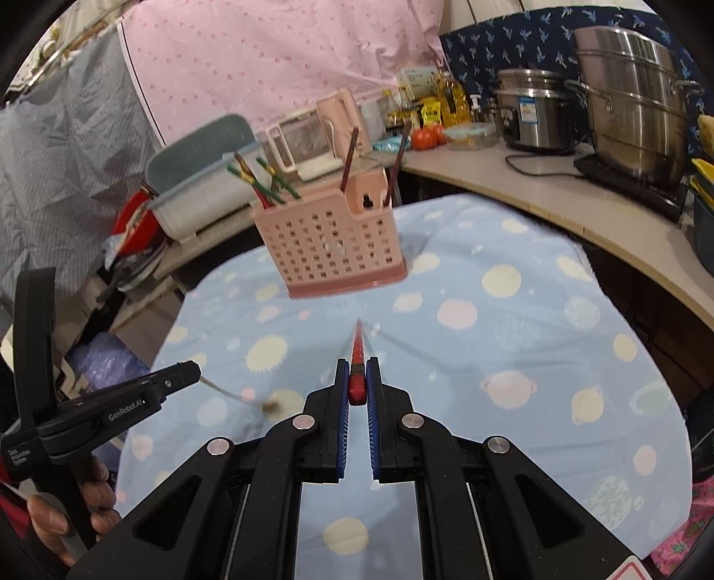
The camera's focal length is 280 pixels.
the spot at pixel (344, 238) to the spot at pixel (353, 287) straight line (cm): 7.7
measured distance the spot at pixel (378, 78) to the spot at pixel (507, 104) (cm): 63.8
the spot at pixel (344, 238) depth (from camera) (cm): 34.8
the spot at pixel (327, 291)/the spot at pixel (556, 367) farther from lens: spot at pixel (327, 291)
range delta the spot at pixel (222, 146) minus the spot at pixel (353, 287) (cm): 38.3
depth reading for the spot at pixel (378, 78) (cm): 90.8
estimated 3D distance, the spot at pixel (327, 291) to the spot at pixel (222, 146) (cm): 77.8
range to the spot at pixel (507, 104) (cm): 54.9
